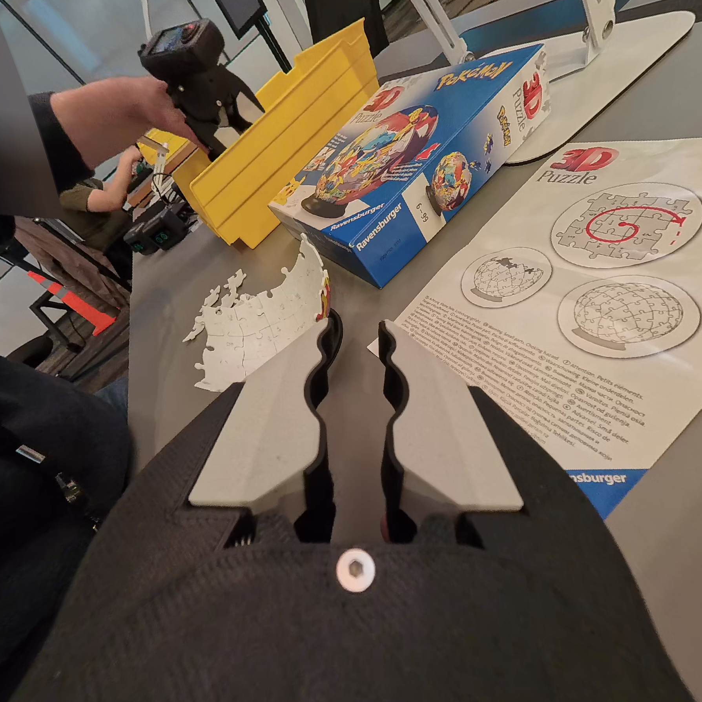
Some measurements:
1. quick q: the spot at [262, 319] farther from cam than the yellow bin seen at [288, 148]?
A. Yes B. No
B. No
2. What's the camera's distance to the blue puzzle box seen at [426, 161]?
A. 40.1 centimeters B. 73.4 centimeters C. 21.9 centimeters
C. 21.9 centimeters
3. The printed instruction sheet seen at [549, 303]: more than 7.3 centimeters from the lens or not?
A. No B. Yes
B. Yes
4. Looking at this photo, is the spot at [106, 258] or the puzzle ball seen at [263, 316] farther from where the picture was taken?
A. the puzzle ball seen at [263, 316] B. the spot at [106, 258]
B. the spot at [106, 258]
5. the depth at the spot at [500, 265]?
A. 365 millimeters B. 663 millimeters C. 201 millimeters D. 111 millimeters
C. 201 millimeters
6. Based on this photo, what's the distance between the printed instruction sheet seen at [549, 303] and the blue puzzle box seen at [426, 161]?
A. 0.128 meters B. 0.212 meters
A. 0.128 meters
